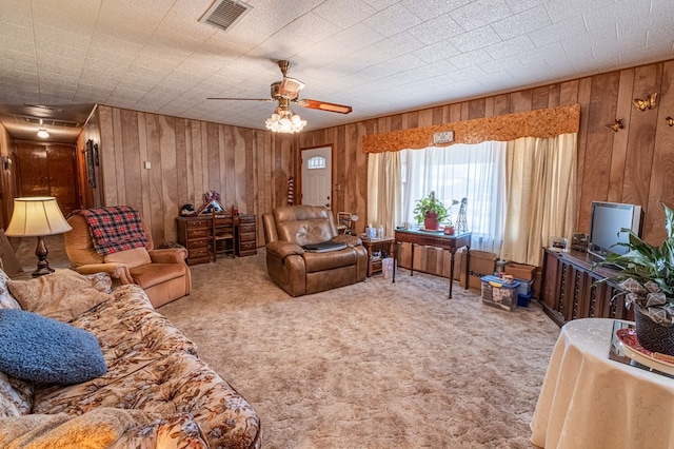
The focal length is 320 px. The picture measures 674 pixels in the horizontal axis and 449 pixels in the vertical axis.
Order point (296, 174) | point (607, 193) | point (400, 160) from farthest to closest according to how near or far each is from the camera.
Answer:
point (296, 174)
point (400, 160)
point (607, 193)

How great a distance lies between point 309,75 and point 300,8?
126 centimetres

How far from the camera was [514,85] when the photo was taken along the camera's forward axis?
3518 mm

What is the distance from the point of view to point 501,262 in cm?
386

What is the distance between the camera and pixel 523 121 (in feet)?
11.8

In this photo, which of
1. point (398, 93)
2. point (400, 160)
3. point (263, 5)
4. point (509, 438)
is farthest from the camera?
point (400, 160)

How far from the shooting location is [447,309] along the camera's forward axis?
3.41m

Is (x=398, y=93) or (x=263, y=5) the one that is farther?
(x=398, y=93)

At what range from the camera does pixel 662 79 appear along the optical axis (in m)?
2.78

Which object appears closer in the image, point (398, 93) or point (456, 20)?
point (456, 20)

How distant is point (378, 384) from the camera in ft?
7.03

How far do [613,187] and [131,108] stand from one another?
6.15 meters

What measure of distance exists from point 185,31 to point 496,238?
3.87 m

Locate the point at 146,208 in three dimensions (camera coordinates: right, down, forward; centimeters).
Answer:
(-309, -27, 520)

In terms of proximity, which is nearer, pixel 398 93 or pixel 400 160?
pixel 398 93

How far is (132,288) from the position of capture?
8.36 ft

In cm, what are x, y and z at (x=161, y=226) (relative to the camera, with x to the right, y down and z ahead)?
(-295, 3, 538)

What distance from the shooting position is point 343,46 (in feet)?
8.47

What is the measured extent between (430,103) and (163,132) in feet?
13.8

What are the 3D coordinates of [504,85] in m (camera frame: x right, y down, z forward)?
(1.85, -1.53, 3.53)

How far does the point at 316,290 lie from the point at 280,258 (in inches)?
22.6

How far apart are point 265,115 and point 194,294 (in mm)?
2920

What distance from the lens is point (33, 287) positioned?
2.05m
